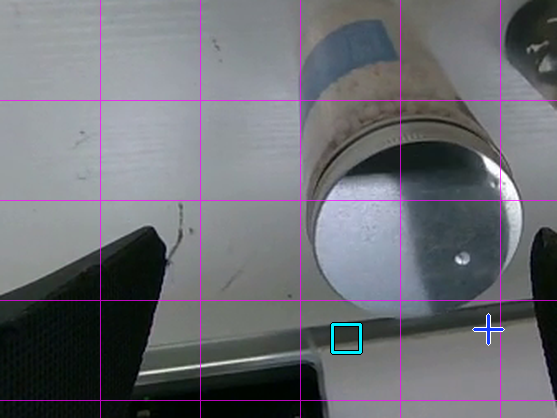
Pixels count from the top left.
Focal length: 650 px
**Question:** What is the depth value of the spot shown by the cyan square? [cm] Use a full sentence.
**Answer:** The distance between the lens and the spot shown by the cyan square is 38.3 centimeters.

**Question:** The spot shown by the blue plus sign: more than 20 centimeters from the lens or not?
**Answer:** Yes.

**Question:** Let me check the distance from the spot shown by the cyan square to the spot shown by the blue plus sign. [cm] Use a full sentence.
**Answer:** The vector from the spot shown by the cyan square to the spot shown by the blue plus sign has a length of 8.5 centimeters.

